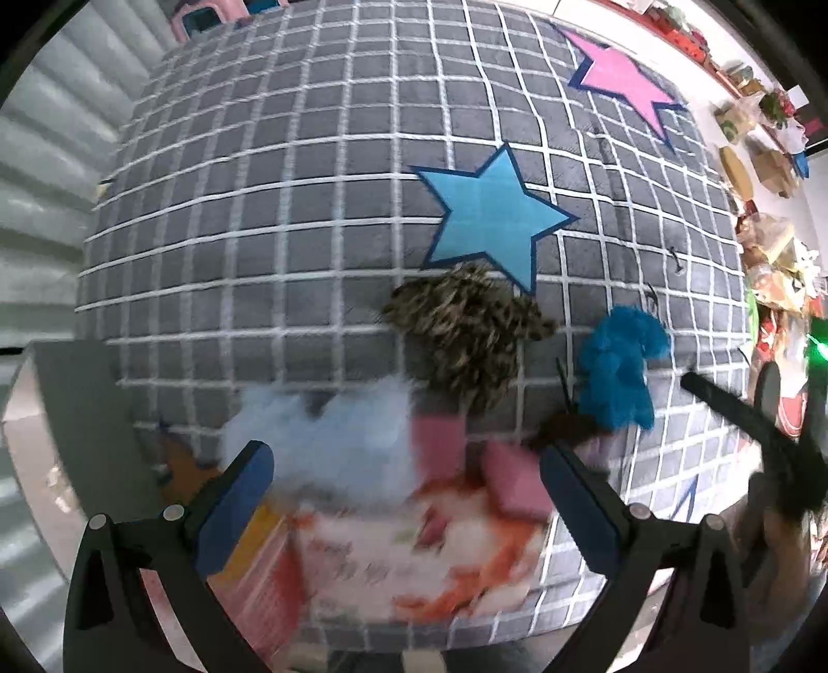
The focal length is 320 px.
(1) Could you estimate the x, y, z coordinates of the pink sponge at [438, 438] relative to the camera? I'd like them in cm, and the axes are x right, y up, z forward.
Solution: (2.4, -6.5, 23.1)
